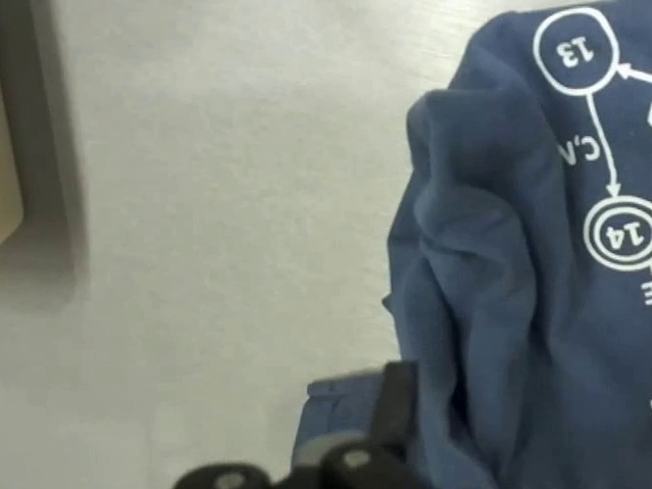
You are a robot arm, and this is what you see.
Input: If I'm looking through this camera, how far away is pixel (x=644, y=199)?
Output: Around 22.3 centimetres.
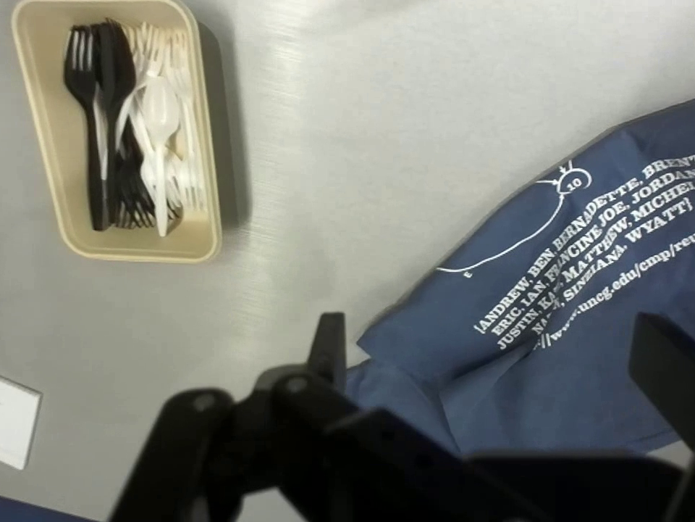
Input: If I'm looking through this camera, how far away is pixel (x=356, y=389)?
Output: Around 57.5 centimetres.
